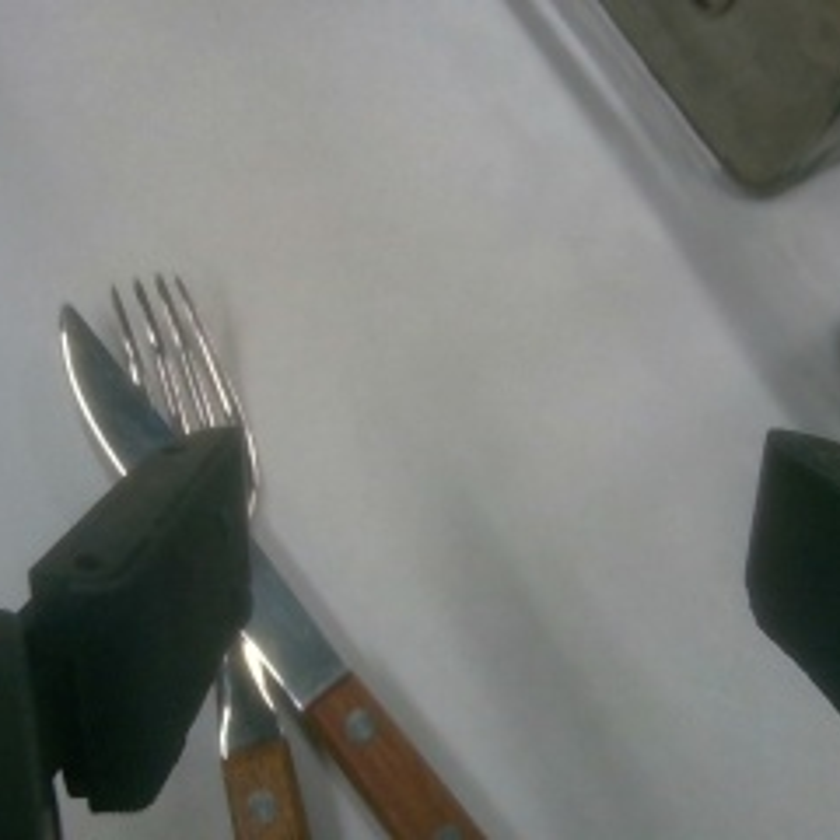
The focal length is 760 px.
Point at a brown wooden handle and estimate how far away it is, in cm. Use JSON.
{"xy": [400, 789], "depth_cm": 14.6}
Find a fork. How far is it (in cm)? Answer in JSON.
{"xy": [176, 372], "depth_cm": 18.5}
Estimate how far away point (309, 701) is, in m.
0.153
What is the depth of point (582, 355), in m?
0.188
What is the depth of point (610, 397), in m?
0.184
